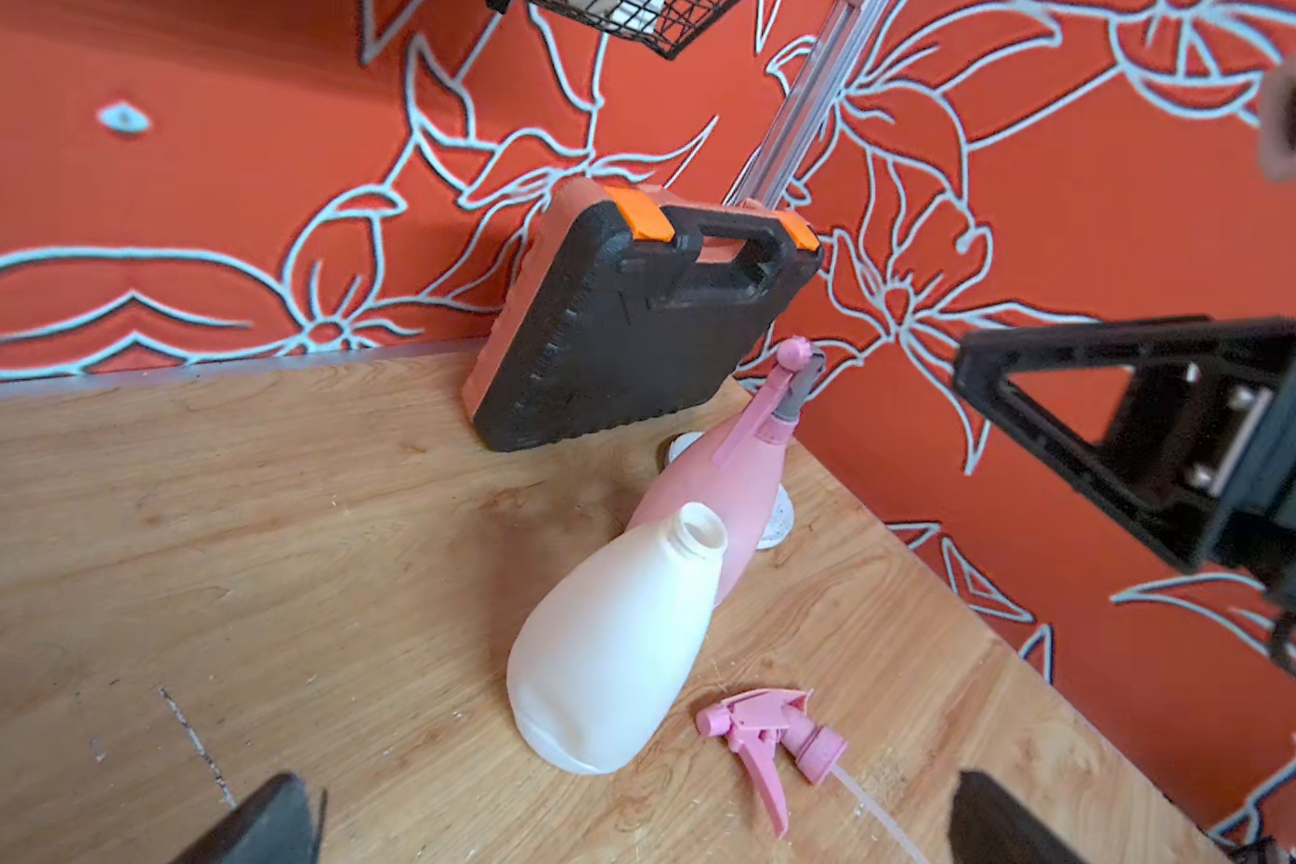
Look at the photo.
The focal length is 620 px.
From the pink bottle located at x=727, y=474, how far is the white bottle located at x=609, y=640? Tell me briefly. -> Approximately 0.12 m.
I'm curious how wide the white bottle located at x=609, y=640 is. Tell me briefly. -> The white bottle located at x=609, y=640: about 0.07 m.
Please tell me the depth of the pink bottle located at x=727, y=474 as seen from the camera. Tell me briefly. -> Roughly 0.36 m from the viewpoint.
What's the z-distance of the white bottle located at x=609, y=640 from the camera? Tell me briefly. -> It's roughly 0.27 m from the lens.
